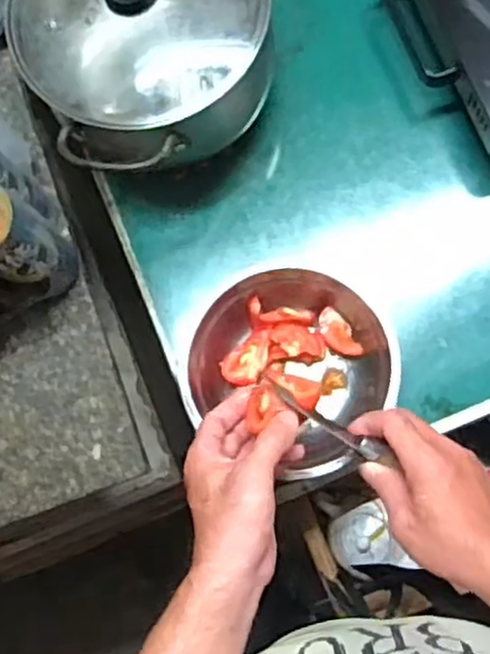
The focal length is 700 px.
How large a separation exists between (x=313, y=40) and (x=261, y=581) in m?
0.536

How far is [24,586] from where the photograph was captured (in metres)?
1.617

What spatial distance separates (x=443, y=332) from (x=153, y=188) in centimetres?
31.5

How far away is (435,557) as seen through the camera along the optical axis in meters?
0.454

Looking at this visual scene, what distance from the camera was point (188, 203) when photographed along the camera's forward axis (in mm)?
701

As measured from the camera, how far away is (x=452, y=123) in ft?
2.295

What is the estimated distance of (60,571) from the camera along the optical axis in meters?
1.649

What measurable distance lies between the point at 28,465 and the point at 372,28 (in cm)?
56.4

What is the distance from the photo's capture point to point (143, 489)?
0.859 meters

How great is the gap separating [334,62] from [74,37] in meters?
0.266

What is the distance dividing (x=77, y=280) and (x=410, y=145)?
1.162 ft

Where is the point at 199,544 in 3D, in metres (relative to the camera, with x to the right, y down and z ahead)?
(-0.029, 0.144, 0.460)

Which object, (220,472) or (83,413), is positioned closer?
(220,472)

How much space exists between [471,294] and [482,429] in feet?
0.610

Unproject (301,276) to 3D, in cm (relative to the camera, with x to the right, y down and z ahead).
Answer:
(5.3, -4.5, 64.7)

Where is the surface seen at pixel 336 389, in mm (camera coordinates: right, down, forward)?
(85, 58, 634)

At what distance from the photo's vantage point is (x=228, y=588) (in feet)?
1.426

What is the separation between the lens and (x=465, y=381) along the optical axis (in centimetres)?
63.3

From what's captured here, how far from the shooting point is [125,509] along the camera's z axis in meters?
0.873
